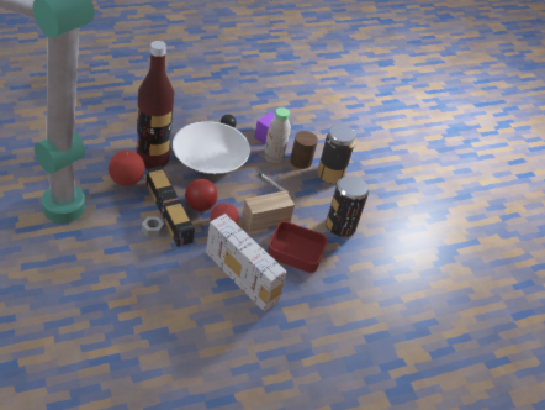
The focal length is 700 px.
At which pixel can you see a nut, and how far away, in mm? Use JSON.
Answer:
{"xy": [153, 222], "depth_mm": 1423}

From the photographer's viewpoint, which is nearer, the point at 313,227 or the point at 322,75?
the point at 313,227

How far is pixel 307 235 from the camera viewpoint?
146.1 cm

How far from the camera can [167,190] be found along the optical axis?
1444 millimetres

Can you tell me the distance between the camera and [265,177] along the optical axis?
1.573 metres

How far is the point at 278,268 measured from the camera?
128.3 centimetres

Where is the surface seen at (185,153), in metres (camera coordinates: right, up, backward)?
(-0.198, 0.117, -1.586)

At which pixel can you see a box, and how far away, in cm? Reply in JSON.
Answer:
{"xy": [245, 262], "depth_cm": 129.9}

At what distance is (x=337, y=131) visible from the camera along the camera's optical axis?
5.021ft

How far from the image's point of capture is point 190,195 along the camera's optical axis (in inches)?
56.69

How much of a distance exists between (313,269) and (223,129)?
43.3cm

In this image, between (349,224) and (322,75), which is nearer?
(349,224)

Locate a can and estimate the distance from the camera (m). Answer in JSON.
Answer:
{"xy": [347, 205], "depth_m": 1.421}

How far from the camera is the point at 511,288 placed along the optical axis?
1464 millimetres

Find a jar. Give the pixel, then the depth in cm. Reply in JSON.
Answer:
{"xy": [336, 153], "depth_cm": 153.3}

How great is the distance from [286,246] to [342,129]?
0.294 metres

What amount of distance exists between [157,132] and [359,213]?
17.88 inches

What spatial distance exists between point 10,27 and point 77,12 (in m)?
0.912

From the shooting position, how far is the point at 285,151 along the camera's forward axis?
1617mm

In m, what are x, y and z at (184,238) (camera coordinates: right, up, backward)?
(-0.175, -0.067, -1.392)
